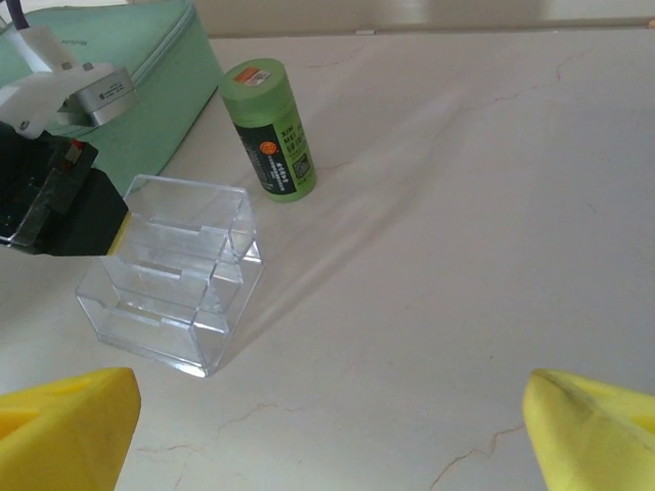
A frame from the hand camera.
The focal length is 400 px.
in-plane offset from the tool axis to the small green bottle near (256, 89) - Left by 5cm, then up by 4cm
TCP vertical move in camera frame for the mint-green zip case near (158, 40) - Up
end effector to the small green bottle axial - 22cm
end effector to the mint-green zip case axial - 37cm
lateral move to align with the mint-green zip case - Left by 17cm
